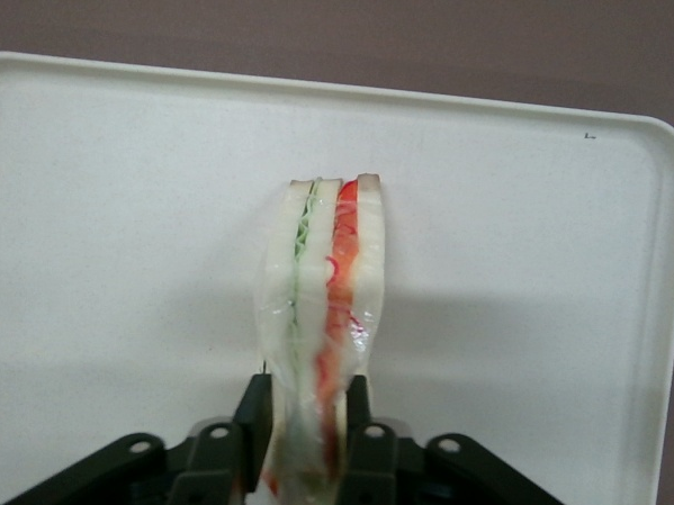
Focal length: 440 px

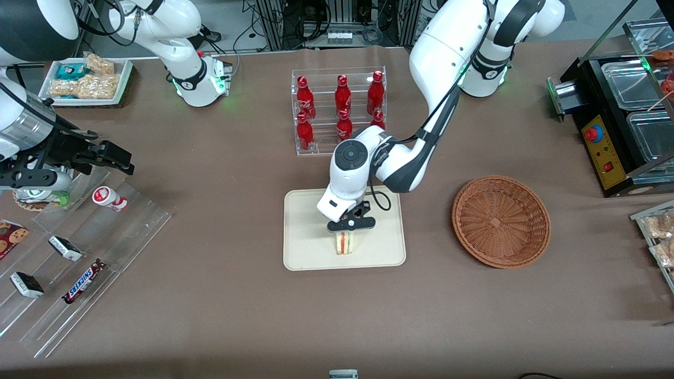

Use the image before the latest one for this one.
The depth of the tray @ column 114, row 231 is 219 mm.
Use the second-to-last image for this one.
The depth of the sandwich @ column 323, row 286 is 150 mm.
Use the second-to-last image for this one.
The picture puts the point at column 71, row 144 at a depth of 215 mm.
